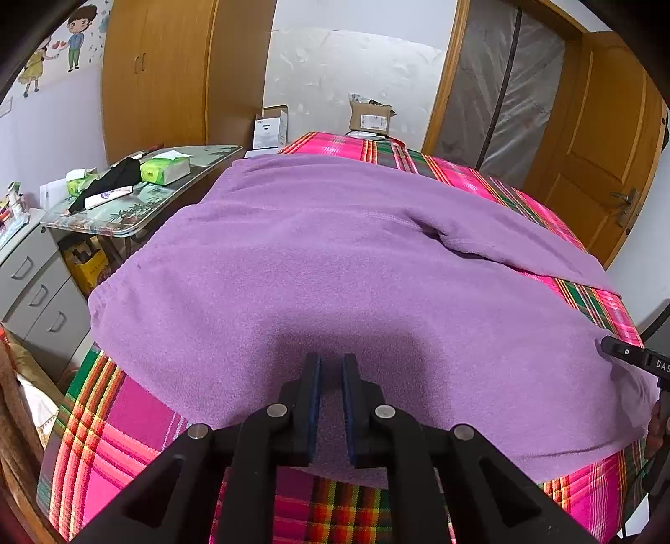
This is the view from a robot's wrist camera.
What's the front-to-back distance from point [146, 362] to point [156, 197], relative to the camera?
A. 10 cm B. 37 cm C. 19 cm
B. 37 cm

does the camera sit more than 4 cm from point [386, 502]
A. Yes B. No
A. Yes

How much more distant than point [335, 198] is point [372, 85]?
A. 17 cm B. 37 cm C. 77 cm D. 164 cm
C. 77 cm

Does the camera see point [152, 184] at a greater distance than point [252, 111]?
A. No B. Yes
A. No

